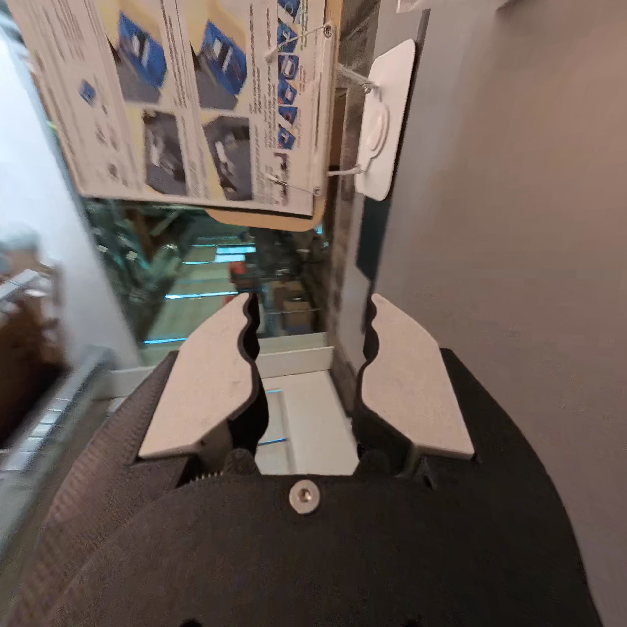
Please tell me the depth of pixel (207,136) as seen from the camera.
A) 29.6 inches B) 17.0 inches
B
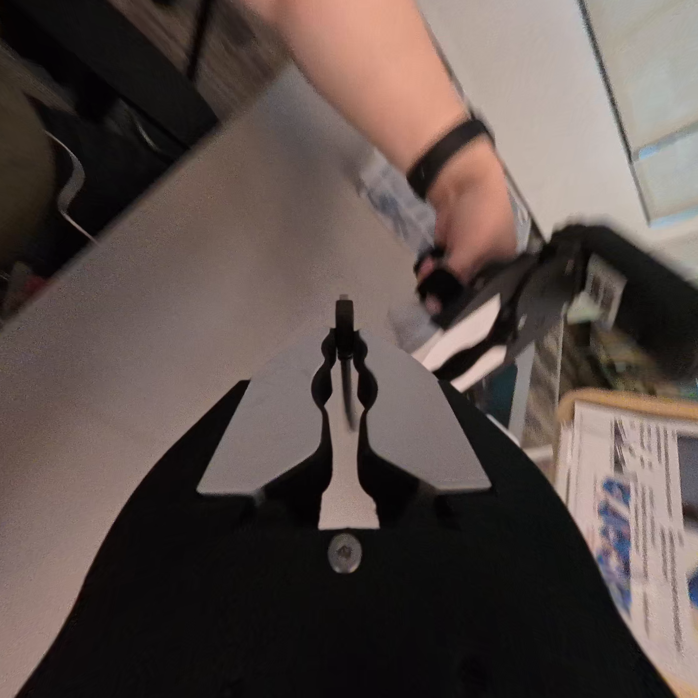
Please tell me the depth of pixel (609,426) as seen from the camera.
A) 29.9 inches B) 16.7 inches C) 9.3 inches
B
